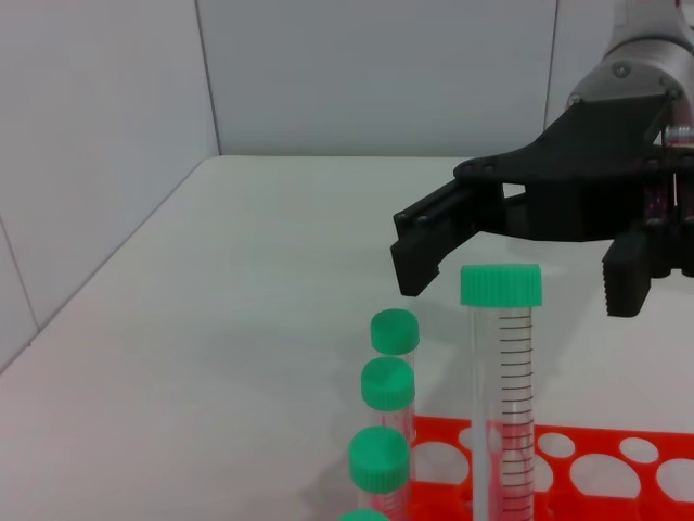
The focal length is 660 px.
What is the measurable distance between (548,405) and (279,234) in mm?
299

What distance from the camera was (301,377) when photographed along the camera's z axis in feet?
1.442

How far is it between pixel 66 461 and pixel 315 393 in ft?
0.494

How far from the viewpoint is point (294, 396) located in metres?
0.424

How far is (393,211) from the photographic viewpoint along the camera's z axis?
2.130 ft

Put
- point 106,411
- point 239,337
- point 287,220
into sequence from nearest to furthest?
point 106,411, point 239,337, point 287,220

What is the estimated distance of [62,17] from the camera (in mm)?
496

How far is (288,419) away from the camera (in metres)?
0.407

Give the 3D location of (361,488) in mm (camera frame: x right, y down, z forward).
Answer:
(7, 75, 221)

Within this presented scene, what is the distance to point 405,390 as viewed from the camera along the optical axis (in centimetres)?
25.1

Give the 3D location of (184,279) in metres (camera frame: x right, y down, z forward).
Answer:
(-0.129, 0.013, 0.554)

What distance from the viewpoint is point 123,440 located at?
398 millimetres

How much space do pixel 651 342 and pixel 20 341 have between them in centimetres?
44.3

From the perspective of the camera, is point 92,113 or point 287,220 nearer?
point 92,113

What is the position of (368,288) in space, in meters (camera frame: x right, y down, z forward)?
(0.023, 0.020, 0.531)

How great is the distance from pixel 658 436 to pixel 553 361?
13.4 centimetres

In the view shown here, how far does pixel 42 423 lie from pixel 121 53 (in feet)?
1.083

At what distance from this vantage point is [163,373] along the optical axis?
449 millimetres

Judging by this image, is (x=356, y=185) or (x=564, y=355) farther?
(x=356, y=185)

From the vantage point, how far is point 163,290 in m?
0.540

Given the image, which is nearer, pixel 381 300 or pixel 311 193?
pixel 381 300

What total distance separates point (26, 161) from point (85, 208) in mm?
82

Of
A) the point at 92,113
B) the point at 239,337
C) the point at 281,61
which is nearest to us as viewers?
the point at 239,337
